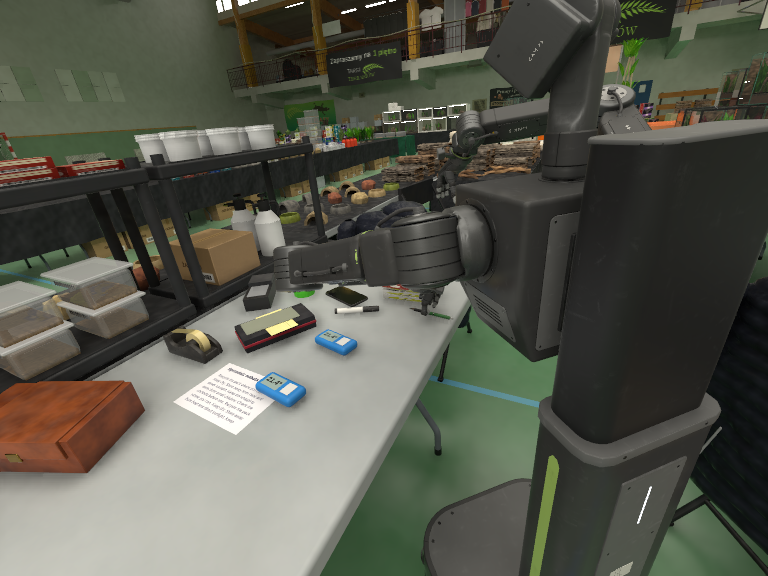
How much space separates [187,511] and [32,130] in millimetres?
21046

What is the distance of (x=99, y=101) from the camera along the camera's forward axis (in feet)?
53.631

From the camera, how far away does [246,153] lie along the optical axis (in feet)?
4.045

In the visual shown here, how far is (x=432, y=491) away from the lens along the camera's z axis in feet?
4.297

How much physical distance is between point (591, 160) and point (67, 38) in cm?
2282.5

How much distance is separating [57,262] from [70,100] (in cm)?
1660.6

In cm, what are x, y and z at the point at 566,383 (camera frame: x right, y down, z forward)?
(22.9, 12.0, 44.0)

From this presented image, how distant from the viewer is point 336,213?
227.2 cm

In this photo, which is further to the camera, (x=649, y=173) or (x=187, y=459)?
(x=187, y=459)

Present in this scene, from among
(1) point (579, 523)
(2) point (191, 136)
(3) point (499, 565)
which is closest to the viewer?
(1) point (579, 523)

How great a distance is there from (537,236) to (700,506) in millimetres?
1292

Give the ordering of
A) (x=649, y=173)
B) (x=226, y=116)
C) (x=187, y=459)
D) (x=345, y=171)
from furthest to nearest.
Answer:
(x=226, y=116) → (x=345, y=171) → (x=187, y=459) → (x=649, y=173)

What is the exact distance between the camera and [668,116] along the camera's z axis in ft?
34.530

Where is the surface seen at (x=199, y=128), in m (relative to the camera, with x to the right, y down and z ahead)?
(-10.949, -9.465, 20.852)

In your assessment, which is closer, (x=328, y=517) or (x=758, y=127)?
(x=758, y=127)

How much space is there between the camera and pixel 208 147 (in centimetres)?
129.2

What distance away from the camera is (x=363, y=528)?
121.1cm

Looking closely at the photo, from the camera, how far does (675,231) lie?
318 millimetres

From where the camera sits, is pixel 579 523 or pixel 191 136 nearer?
pixel 579 523

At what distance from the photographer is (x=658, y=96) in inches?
608.28

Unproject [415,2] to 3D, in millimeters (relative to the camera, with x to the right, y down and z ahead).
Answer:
(1442, -13068, 16083)

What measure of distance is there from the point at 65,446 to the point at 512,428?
1.490m

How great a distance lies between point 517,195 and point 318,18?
75.709ft
